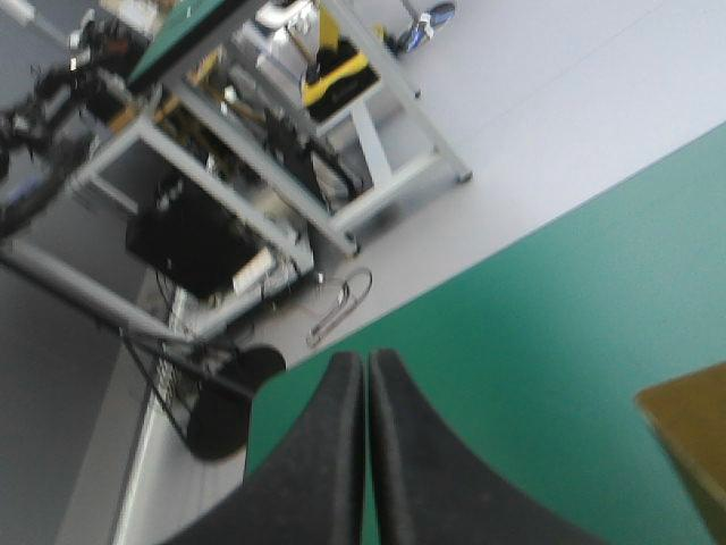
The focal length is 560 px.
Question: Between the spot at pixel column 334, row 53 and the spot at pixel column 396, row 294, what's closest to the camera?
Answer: the spot at pixel column 396, row 294

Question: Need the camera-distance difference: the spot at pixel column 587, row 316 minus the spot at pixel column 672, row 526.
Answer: ~0.5 ft

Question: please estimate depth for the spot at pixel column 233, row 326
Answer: ~8.7 ft

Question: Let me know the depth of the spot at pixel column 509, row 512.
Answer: ~0.2 ft

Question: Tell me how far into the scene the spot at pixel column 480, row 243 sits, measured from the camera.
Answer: ~6.6 ft

